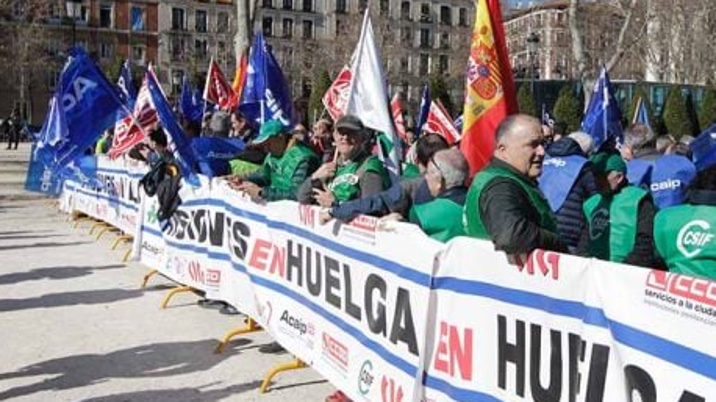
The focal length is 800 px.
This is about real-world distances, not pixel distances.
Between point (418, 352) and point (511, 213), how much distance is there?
3.35 feet

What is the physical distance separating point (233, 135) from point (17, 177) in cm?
1581

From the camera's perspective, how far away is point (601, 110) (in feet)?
30.2

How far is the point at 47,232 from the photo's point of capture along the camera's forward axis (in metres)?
13.9

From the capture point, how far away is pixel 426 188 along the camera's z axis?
18.5 ft

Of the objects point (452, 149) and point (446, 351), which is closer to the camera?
point (446, 351)

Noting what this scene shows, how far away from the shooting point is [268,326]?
6.28m

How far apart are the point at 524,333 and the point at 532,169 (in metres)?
0.80

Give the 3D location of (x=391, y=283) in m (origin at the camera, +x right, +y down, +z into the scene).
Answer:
(0.18, 0.45, 4.36)

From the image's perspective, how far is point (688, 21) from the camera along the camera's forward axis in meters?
44.8

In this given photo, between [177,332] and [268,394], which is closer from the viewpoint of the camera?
[268,394]

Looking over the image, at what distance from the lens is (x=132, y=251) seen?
11.3m

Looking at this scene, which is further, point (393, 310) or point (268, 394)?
point (268, 394)

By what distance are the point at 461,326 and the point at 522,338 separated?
438 millimetres

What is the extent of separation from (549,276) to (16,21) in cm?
7391

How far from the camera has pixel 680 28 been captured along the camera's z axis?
152ft

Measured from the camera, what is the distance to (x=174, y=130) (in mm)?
8111

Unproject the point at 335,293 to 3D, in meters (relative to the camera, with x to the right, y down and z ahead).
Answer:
(-0.14, 0.57, 5.06)

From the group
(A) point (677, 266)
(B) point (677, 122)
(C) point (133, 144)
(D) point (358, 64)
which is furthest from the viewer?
(B) point (677, 122)

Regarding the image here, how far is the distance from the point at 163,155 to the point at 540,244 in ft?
19.7

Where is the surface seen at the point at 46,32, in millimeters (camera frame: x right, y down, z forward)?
(-27362, -14876, 71955)

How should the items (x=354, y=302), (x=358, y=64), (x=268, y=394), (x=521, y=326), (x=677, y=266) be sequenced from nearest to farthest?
(x=521, y=326) → (x=677, y=266) → (x=354, y=302) → (x=268, y=394) → (x=358, y=64)

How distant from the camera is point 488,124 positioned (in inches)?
202
